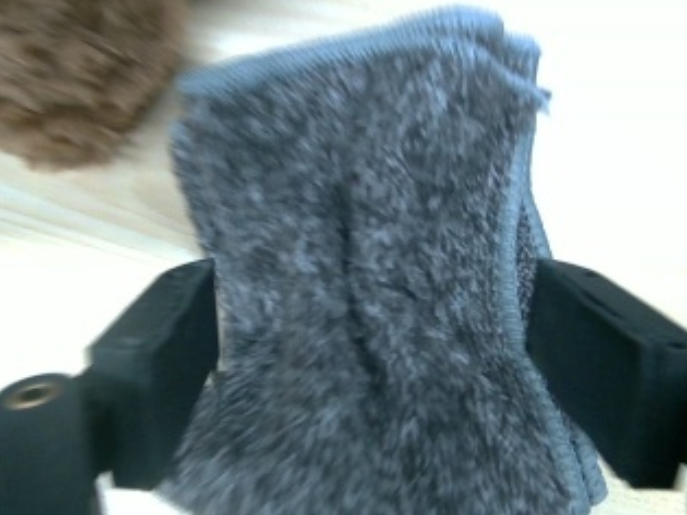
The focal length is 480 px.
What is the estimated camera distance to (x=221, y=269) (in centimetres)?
16.2

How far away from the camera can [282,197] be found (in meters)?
0.139

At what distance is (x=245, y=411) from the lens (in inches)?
5.64

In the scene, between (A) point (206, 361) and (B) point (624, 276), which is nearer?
(A) point (206, 361)

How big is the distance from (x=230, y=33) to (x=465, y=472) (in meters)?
0.183

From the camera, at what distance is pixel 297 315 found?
0.154 meters

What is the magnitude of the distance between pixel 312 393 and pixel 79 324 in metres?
0.086

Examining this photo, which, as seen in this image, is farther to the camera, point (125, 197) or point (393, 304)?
point (125, 197)

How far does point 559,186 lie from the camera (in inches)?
6.99

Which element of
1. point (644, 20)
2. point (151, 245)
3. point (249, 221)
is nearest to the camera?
point (249, 221)

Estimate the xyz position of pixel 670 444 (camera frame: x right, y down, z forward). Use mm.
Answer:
(47, 27, 69)

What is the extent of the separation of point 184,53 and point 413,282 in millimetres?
138

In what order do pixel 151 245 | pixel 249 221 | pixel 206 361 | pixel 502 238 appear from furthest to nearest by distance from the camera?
pixel 151 245
pixel 249 221
pixel 502 238
pixel 206 361

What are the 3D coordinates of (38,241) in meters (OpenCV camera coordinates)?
(-0.110, -0.006, 0.168)

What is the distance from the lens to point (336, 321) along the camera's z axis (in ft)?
0.500

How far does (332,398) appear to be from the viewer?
13.8 centimetres

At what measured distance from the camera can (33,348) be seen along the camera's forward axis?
0.518ft

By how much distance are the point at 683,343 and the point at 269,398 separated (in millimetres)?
108

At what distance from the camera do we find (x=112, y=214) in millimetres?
171

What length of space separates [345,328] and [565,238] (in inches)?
3.42

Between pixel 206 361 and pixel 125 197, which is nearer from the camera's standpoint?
pixel 206 361

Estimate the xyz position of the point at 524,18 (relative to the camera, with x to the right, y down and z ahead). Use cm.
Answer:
(7.5, -10.0, 19.8)

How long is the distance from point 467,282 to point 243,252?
0.249 ft
